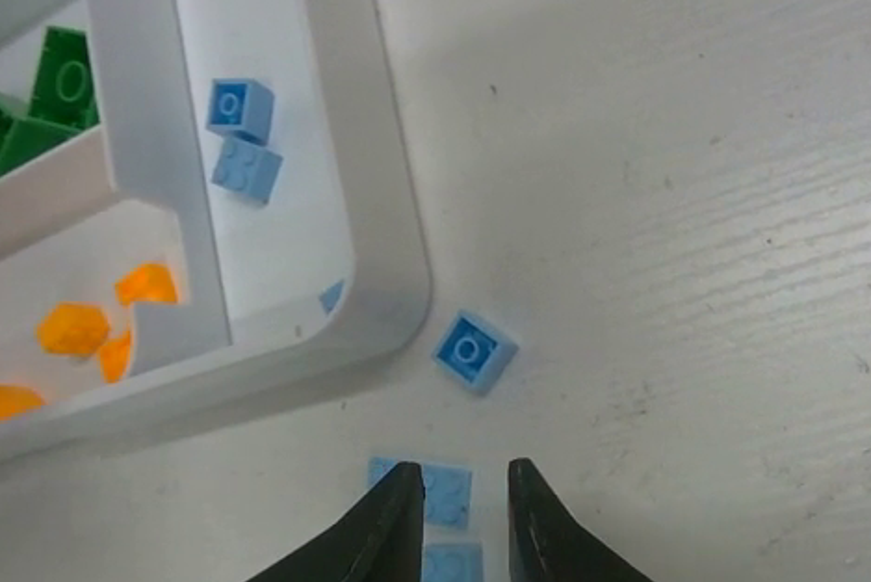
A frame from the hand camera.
If a banner gradually covered the image from the top down, which of the tiny blue plastic brick located at [476, 352] or the small blue brick located at [452, 566] would be hidden first?
Answer: The tiny blue plastic brick.
As a diptych made by cutting this image in two, which panel omits the white tray located at [179, 8], left or right?
Answer: Right.
